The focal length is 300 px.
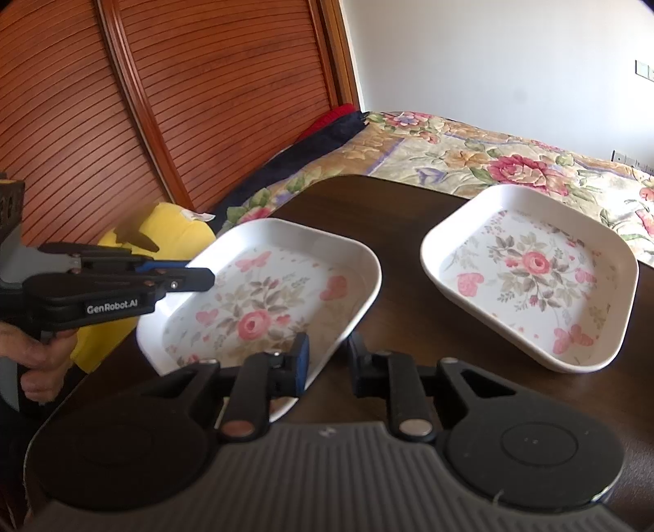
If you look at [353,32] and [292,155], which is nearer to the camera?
[292,155]

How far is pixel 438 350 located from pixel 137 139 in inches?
29.90

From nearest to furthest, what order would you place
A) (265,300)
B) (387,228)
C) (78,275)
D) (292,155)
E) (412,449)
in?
(412,449), (78,275), (265,300), (387,228), (292,155)

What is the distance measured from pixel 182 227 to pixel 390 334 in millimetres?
453

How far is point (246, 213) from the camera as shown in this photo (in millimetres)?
693

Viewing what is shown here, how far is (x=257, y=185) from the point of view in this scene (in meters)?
0.76

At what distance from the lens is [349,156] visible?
86.6 centimetres

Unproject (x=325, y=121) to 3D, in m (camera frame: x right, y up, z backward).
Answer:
(-0.010, 0.528, -1.000)

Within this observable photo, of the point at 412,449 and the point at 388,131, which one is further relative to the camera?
the point at 388,131

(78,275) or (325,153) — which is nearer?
(78,275)

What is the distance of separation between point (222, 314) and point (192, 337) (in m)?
0.03

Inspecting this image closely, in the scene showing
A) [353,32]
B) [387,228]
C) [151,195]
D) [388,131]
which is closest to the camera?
[387,228]

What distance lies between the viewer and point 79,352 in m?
0.40

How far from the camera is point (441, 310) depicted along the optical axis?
0.593 feet

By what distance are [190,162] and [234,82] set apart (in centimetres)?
26.4

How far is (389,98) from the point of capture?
1.85m

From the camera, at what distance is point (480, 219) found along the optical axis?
0.738 ft

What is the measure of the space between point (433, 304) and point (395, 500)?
158 mm

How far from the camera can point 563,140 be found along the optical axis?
1291 mm

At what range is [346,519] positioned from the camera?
3.5 centimetres

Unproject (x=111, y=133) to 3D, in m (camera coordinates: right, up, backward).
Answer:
(-0.504, 0.316, -0.518)

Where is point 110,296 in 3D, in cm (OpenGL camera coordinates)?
(-12.3, -1.5, -13.8)

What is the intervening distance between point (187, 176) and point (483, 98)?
171.8cm
